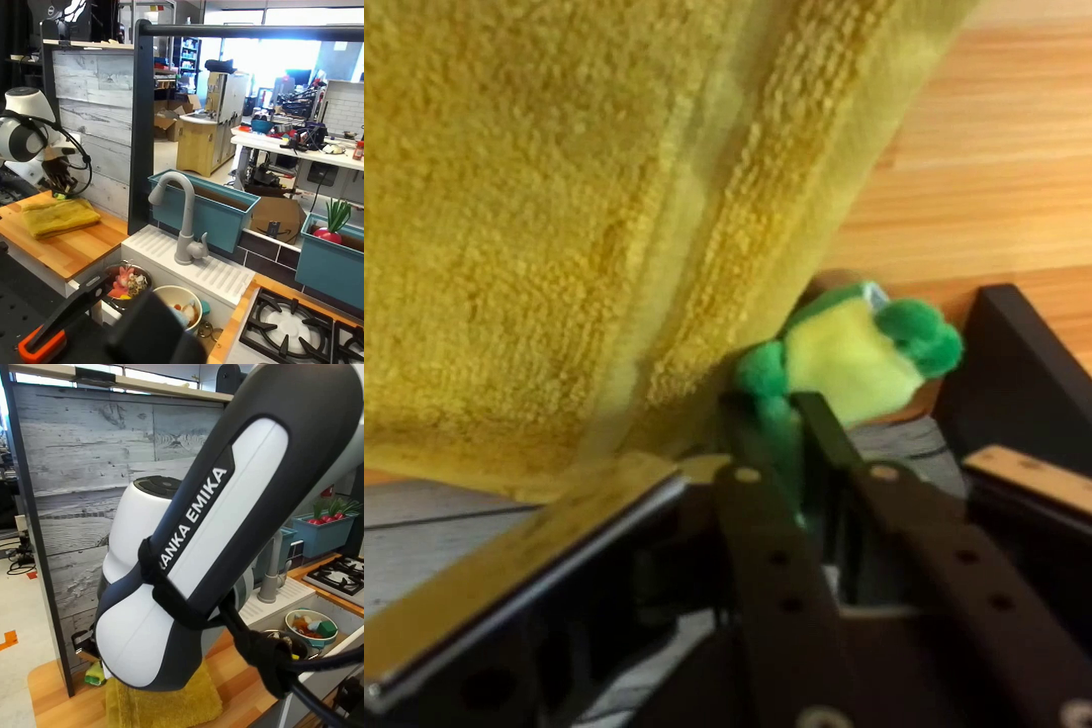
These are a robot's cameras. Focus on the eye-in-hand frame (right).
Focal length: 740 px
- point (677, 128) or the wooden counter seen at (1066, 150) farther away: wooden counter seen at (1066, 150)
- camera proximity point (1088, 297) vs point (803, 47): point (803, 47)
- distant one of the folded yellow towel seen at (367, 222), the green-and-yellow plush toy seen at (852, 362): green-and-yellow plush toy
